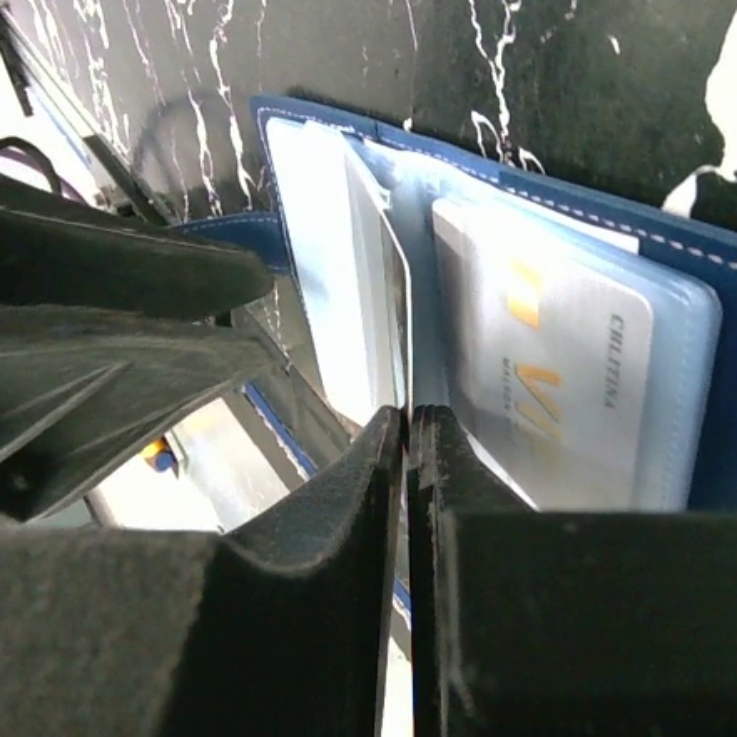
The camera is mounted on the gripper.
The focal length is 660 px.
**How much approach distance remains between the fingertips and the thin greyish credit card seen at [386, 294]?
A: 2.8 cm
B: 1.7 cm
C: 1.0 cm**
A

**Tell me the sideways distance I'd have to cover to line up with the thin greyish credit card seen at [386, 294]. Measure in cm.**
0.6 cm left

